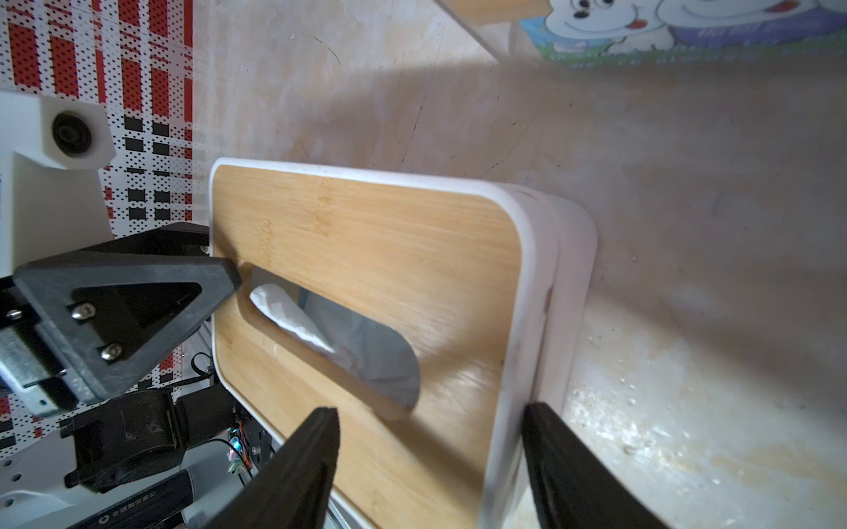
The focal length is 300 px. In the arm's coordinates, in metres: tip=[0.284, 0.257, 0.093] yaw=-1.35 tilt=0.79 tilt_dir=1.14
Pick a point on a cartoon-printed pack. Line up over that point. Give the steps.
Cartoon-printed pack: pixel (595, 30)
Going straight down, the gripper lands at: (432, 425)
Offset right in the image ≈ 0.039 m
Offset up in the image ≈ 0.123 m
Image right, in the arm's axes = (cos(yaw), sin(yaw)) = (cos(-1.35), sin(-1.35)) = (0.219, -0.976)
Image up, in the arm's axes = (-sin(yaw), cos(yaw)) = (0.976, 0.219)
Move = offset right * image right + offset up * image up = 0.039 * (0.219, -0.976) + 0.123 * (0.976, 0.219) = (0.129, -0.011) m
Goal = tip + move = (0.284, 0.257) + (0.129, -0.011) = (0.413, 0.246) m
Distance to move = sqrt(0.129^2 + (-0.011)^2) = 0.129 m
Lined up before moving (within 0.02 m)? 0.129 >= 0.02, so no
